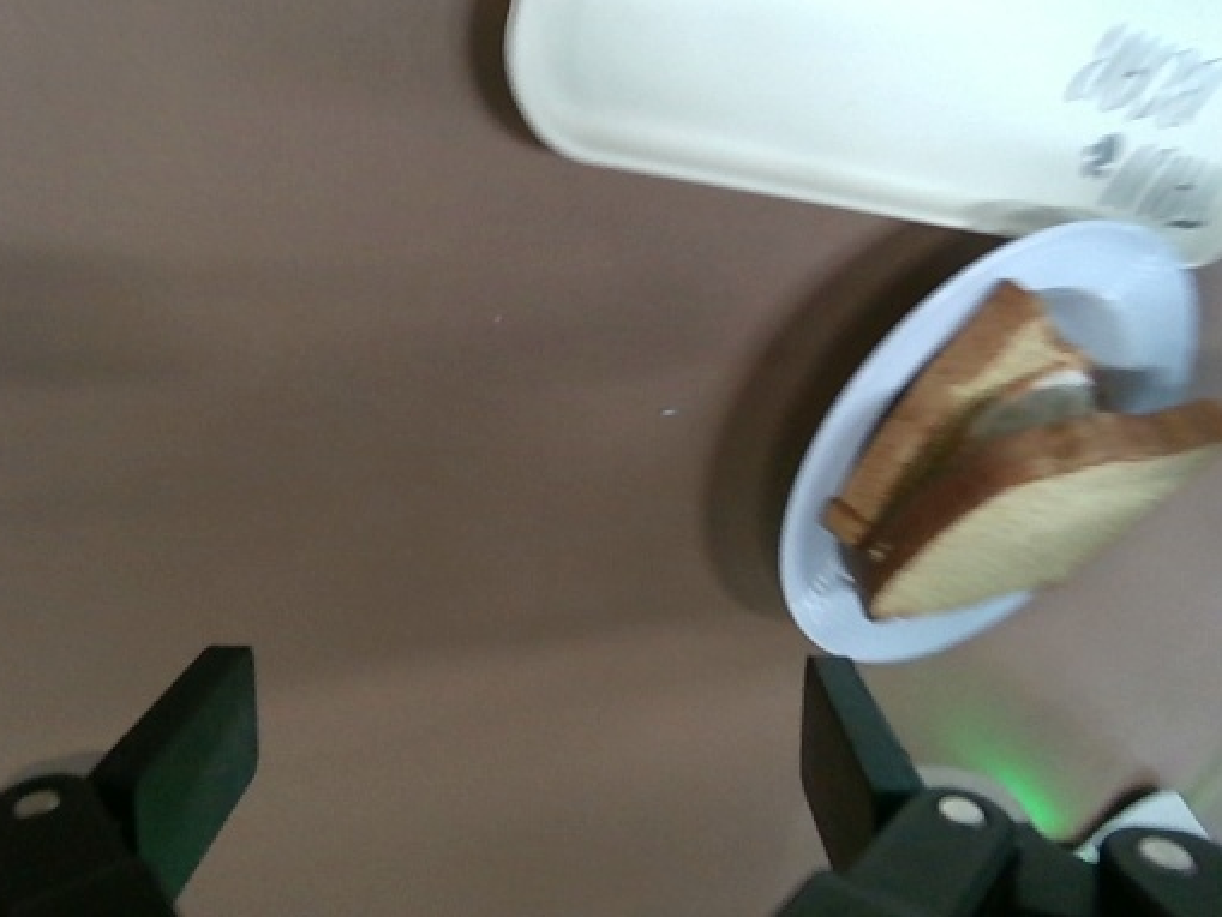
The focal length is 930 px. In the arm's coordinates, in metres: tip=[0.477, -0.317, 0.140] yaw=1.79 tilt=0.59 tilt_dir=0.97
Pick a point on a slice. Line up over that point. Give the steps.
Slice: pixel (1028, 502)
Where the gripper would land: (355, 350)
Error right in the image ~ 0.203 m
Error up in the image ~ -0.068 m
Image right, in the arm's axes = (cos(yaw), sin(yaw)) = (cos(1.79), sin(1.79)) = (-0.217, 0.976)
Image up, in the arm's axes = (-sin(yaw), cos(yaw)) = (-0.976, -0.217)
Move = error right * image right + error up * image up = 0.203 * (-0.217, 0.976) + (-0.068) * (-0.976, -0.217) = (0.022, 0.213) m
New position = tip + move = (0.477, -0.317) + (0.022, 0.213) = (0.499, -0.104) m
Length of the move = sqrt(0.022**2 + 0.213**2) = 0.214 m
Already lined up (within 0.02 m)? 0.214 >= 0.02, so no
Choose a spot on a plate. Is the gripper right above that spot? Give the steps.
Plate: pixel (1119, 291)
Where the gripper would land: (355, 350)
Error right in the image ~ 0.300 m
Error up in the image ~ -0.030 m (as if seen from straight overhead; perspective puts the point's pixel above the landing spot)
Image right, in the arm's axes = (cos(yaw), sin(yaw)) = (cos(1.79), sin(1.79)) = (-0.217, 0.976)
Image up, in the arm's axes = (-sin(yaw), cos(yaw)) = (-0.976, -0.217)
Move = error right * image right + error up * image up = 0.300 * (-0.217, 0.976) + (-0.030) * (-0.976, -0.217) = (-0.036, 0.299) m
New position = tip + move = (0.477, -0.317) + (-0.036, 0.299) = (0.441, -0.018) m
Length of the move = sqrt((-0.036)**2 + 0.299**2) = 0.301 m
Lined up (within 0.02 m)? 0.301 >= 0.02, so no
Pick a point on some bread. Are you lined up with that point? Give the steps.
Bread: pixel (1007, 346)
Where the gripper would land: (355, 350)
Error right in the image ~ 0.220 m
Error up in the image ~ -0.029 m
Image right, in the arm's axes = (cos(yaw), sin(yaw)) = (cos(1.79), sin(1.79)) = (-0.217, 0.976)
Image up, in the arm's axes = (-sin(yaw), cos(yaw)) = (-0.976, -0.217)
Move = error right * image right + error up * image up = 0.220 * (-0.217, 0.976) + (-0.029) * (-0.976, -0.217) = (-0.019, 0.221) m
New position = tip + move = (0.477, -0.317) + (-0.019, 0.221) = (0.458, -0.096) m
Length of the move = sqrt((-0.019)**2 + 0.221**2) = 0.222 m
Lined up (within 0.02 m)? 0.222 >= 0.02, so no
